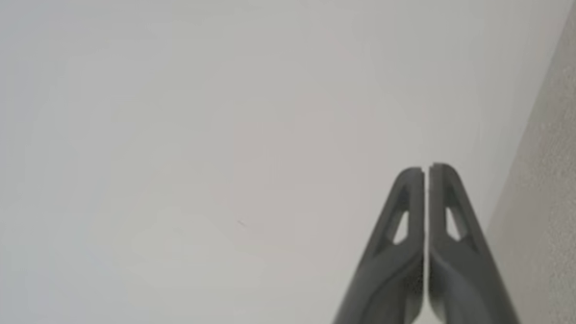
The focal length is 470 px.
**Question:** Roughly how much farther back than pixel x=518, y=47 is pixel x=363, y=102? Use a full sentence.
**Answer:** Subtracting the depth of pixel x=518, y=47 from that of pixel x=363, y=102 gives 7.5 cm.

**Question:** What distance is pixel x=193, y=24 from the camera at? Tell me briefly.
**Answer:** The photo places pixel x=193, y=24 at a depth of 55.8 cm.

**Question:** How much distance separates the camera from pixel x=52, y=290? Tell me briefly.
**Answer:** Looking through the camera, pixel x=52, y=290 is about 79.2 cm away.

**Question:** Give me the range from the camera to pixel x=32, y=9. Tell me briefly.
**Answer:** Pixel x=32, y=9 has a depth from the camera of 57.0 cm.

